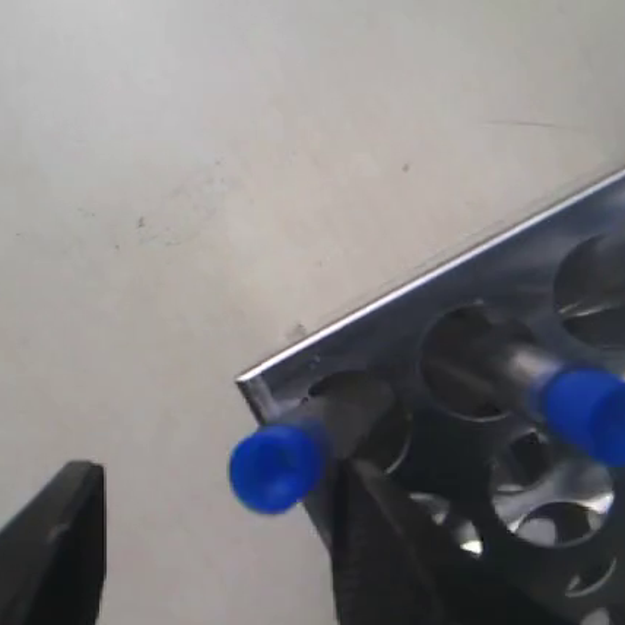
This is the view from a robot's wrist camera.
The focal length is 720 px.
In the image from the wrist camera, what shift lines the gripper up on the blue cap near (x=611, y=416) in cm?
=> Go 5.1 cm to the right and 2.7 cm up.
